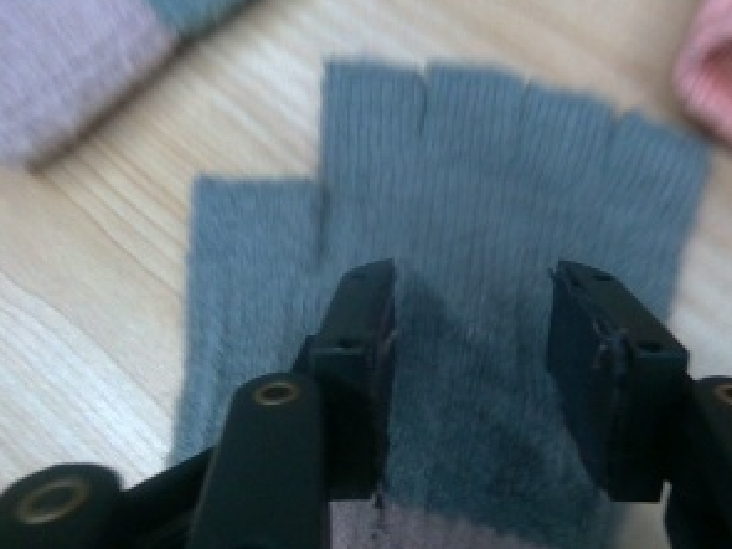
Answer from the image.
distance camera the grey glove at (492, 219)
(in cm) Roughly is fine.
=> 10 cm
What's the length of the vector from the spot at pixel (395, 177) to the grey glove at (492, 219)? (in cm) Roughly is fine.
=> 2 cm
Tell me how far into the scene the spot at pixel (281, 426) sits, measured from the camera. (in cm) Roughly is fine.
=> 6 cm
